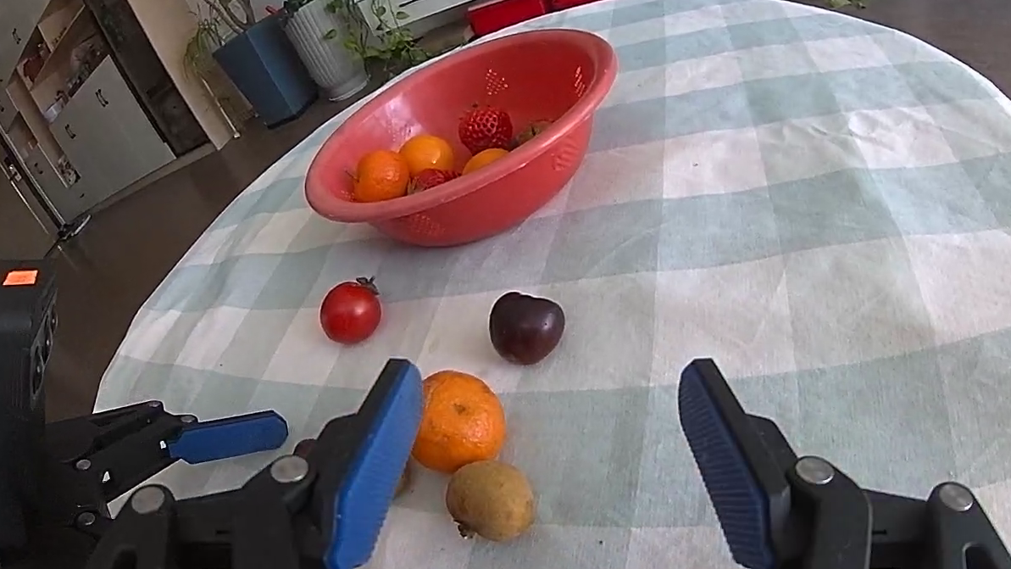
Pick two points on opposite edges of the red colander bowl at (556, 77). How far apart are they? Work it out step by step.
Physical size ≈ 16.3 cm
Edge pixels: (319, 215), (615, 78)
Apparent size = √((615 - 319)² + (215 - 78)²) = 326 px
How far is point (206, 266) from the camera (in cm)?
38.8
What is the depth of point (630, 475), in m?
0.16
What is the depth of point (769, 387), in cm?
16.1
